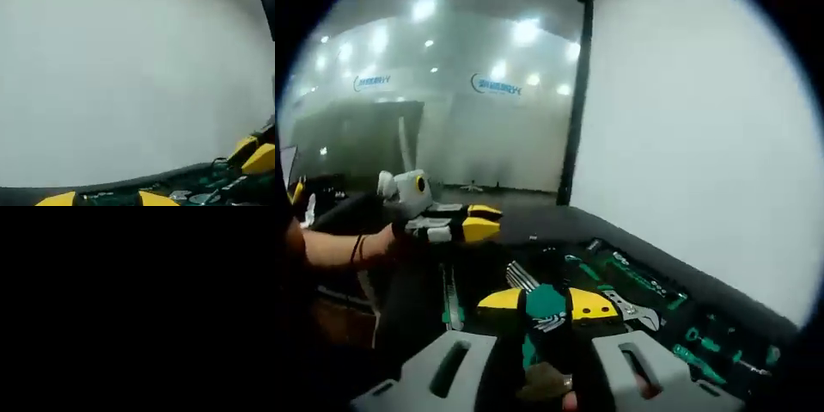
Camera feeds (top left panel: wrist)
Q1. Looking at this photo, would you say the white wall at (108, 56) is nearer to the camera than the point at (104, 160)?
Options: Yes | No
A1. No

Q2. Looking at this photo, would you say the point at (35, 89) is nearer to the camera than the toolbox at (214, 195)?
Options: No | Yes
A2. No

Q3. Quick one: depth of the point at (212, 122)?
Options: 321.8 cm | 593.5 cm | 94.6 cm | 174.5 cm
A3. 94.6 cm

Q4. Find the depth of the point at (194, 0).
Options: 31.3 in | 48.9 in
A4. 48.9 in

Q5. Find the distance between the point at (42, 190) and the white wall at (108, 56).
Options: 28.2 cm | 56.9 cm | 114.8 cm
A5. 56.9 cm

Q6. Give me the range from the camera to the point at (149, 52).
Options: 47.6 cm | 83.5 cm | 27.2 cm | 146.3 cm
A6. 83.5 cm

